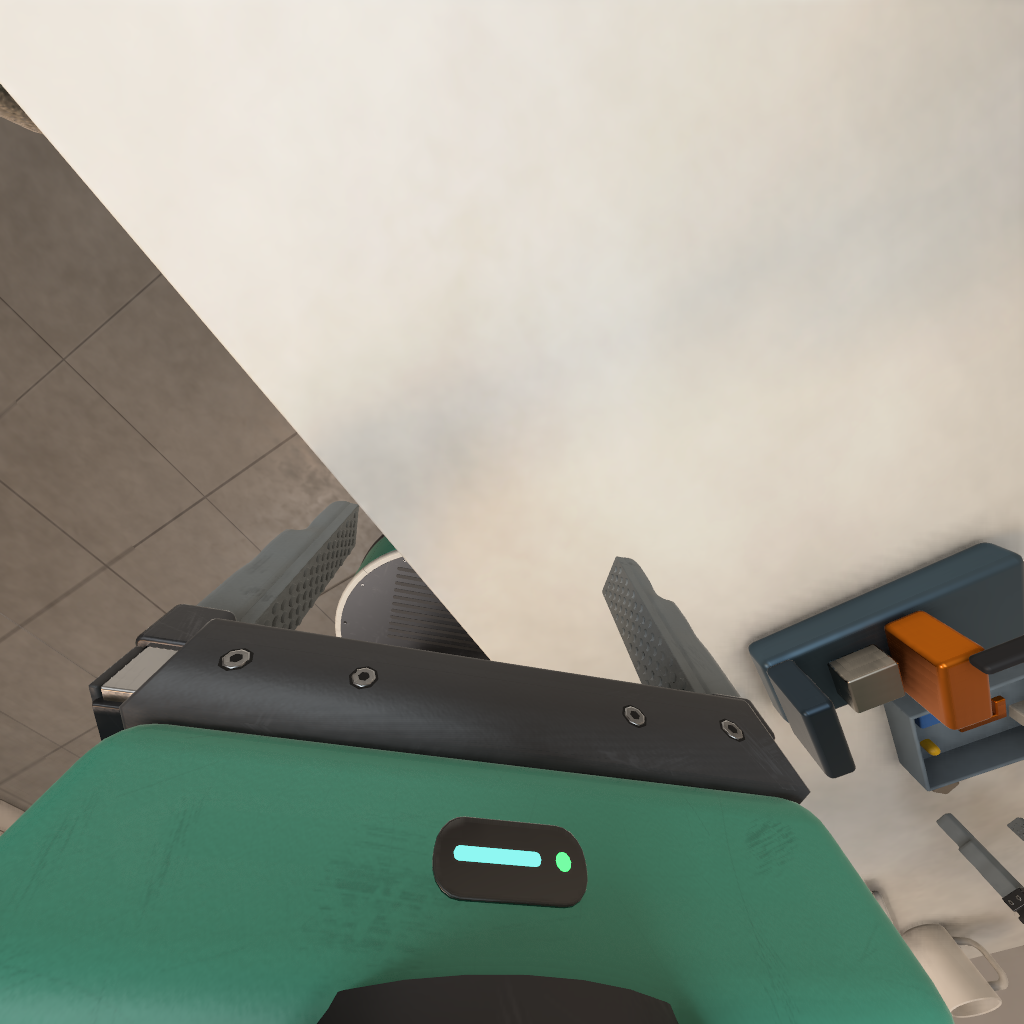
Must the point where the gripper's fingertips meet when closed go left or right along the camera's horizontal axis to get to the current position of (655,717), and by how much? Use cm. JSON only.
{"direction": "right", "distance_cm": 3.8}

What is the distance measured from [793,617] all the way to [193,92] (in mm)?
670

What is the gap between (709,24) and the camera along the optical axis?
232 millimetres

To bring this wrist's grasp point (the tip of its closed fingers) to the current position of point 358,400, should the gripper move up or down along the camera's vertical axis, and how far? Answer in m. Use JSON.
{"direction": "up", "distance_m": 0.110}

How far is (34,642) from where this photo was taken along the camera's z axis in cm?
132.5

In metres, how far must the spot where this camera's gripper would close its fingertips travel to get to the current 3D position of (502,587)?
0.238

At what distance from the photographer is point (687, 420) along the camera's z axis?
0.330 meters

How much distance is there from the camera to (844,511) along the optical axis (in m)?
0.372

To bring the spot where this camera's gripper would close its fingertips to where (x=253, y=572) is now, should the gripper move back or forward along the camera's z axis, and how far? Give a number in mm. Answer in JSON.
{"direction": "back", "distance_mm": 63}

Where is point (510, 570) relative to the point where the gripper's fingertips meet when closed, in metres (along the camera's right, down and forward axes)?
(0.009, 0.043, 0.222)

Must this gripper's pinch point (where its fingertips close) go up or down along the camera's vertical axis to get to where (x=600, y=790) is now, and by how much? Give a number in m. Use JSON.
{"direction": "down", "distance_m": 0.025}

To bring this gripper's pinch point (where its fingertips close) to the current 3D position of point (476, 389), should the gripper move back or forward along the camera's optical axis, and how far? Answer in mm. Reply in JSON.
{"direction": "forward", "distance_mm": 150}

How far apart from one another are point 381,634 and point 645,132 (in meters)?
1.070

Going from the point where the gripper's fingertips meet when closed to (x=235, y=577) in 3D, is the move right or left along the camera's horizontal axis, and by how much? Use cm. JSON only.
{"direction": "left", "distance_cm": 6.1}

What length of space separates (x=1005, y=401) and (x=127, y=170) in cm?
71.0

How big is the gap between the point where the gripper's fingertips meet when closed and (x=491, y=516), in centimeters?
19.7

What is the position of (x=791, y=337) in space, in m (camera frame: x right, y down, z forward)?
(0.228, -0.142, 0.306)

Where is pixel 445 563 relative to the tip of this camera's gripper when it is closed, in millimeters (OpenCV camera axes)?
(-57, 35, 216)

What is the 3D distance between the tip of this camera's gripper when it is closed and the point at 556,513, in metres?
0.205

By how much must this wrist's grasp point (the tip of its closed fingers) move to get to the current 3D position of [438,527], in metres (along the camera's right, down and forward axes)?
(-0.061, -0.002, 0.199)
